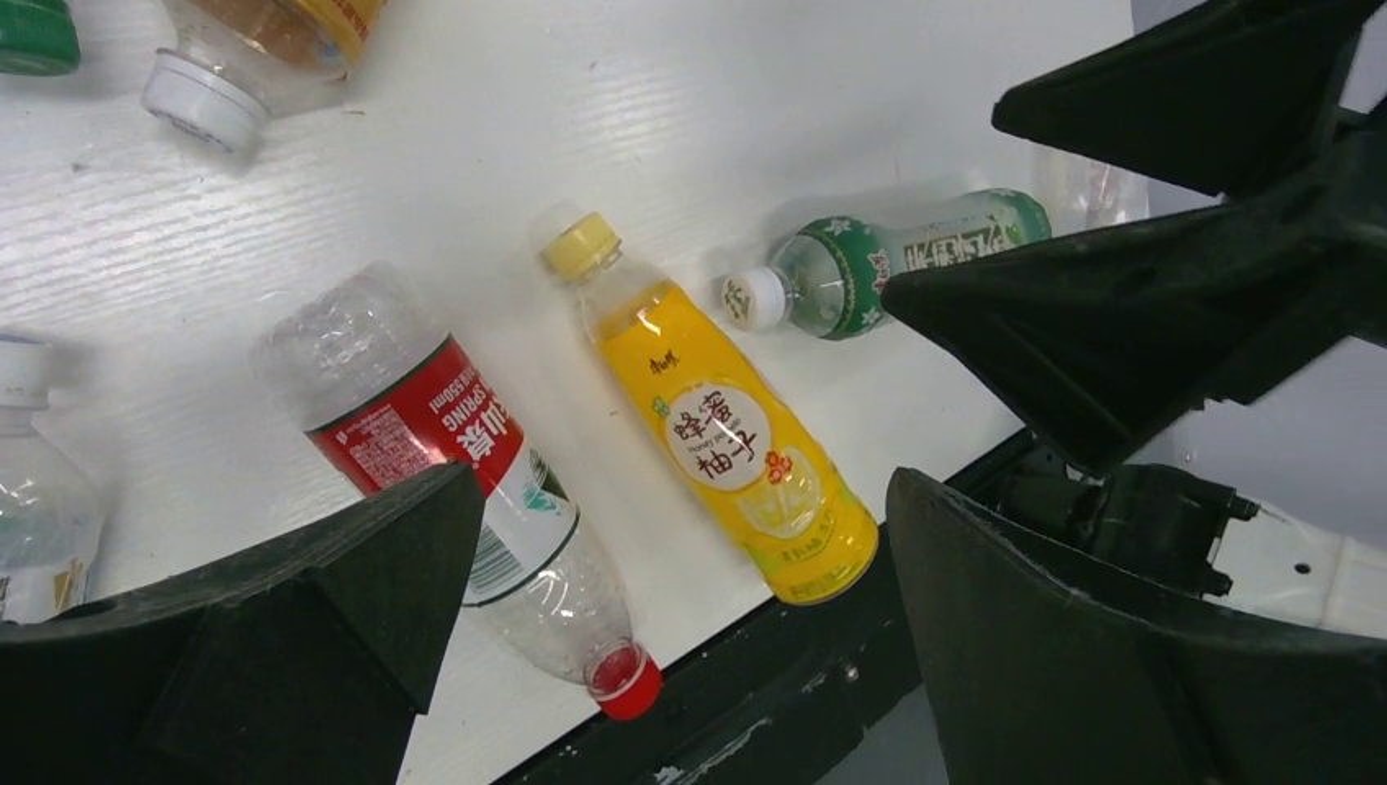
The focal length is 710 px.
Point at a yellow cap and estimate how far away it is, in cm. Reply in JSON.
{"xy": [589, 241], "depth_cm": 30.3}
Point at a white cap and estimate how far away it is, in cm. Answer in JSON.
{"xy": [190, 98], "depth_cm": 21.5}
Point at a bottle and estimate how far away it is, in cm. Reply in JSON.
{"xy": [758, 470], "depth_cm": 32.7}
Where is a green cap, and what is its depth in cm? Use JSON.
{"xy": [41, 53], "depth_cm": 20.3}
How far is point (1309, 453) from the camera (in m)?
0.65
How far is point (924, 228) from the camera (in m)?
0.38
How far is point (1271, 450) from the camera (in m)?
0.67
